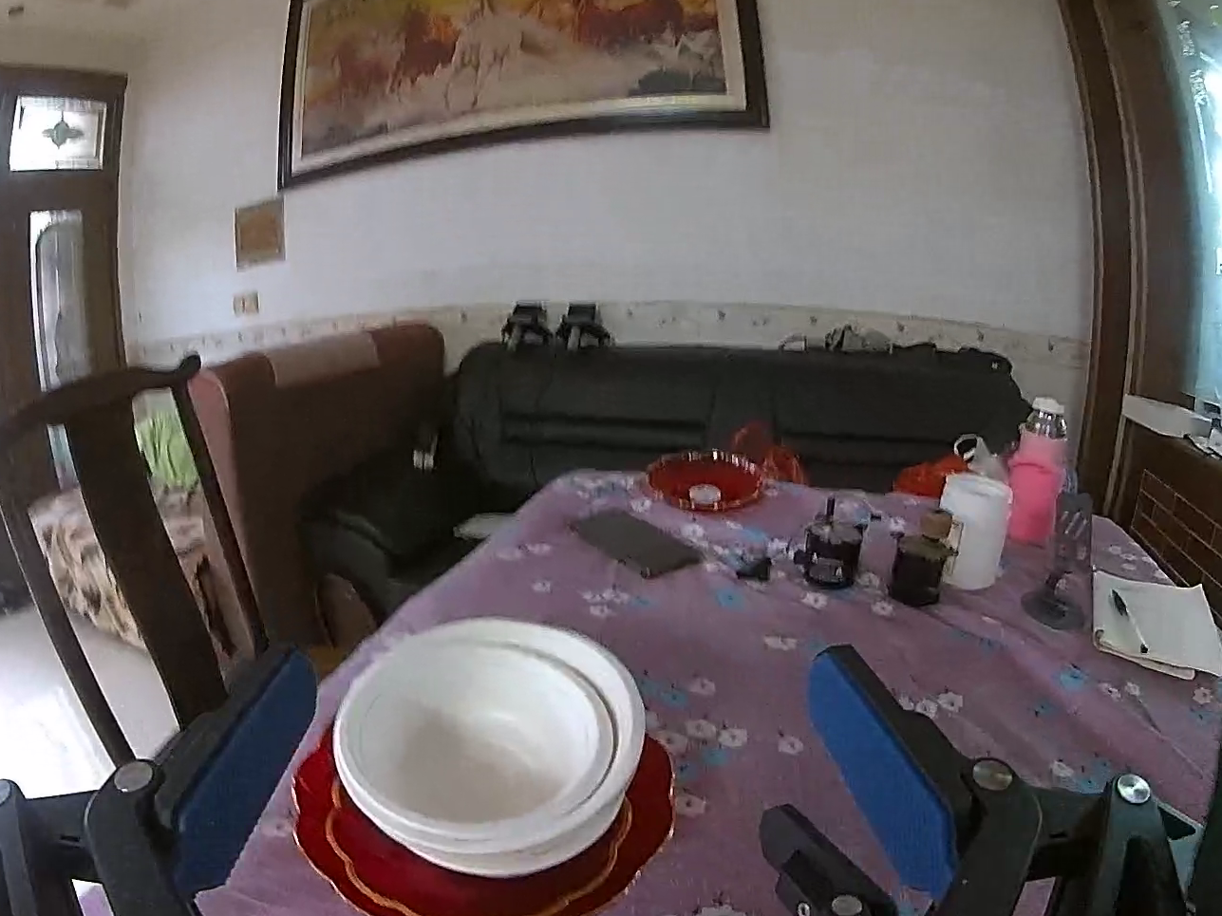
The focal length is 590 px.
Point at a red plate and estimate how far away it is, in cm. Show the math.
Location: (688, 477)
Edge pixels: (648, 481), (762, 481)
Span in pixels = 762 - 648 = 114 px
Real span ≈ 15.9 cm
Distance from the camera = focal length · real span / span in pixels = 590 · 15.9 / 114 = 82.3 cm
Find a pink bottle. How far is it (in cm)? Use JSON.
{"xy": [1037, 469], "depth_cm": 55.2}
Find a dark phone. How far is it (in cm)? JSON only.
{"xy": [625, 538], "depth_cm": 66.6}
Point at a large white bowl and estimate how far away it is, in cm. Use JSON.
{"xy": [525, 847], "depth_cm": 20.2}
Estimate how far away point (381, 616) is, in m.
1.423
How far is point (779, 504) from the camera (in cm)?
73.3
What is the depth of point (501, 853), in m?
0.202
